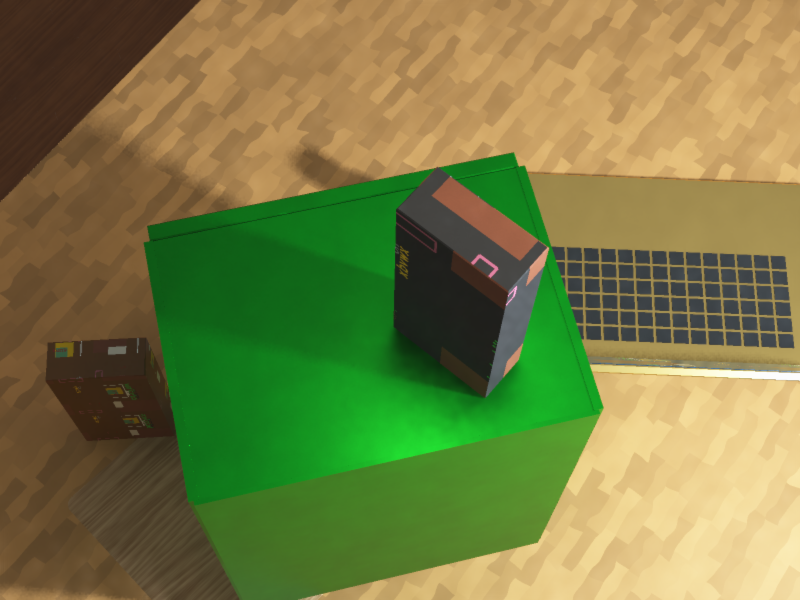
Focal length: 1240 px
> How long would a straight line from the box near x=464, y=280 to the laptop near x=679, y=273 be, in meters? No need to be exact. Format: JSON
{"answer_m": 0.7}
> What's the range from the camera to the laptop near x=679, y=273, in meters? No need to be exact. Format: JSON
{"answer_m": 1.4}
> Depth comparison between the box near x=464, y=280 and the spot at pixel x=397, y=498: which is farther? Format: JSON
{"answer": "spot at pixel x=397, y=498"}
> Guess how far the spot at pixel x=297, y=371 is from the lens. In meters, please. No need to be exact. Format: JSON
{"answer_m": 0.9}
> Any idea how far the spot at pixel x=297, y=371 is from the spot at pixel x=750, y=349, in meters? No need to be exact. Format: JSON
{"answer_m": 0.6}
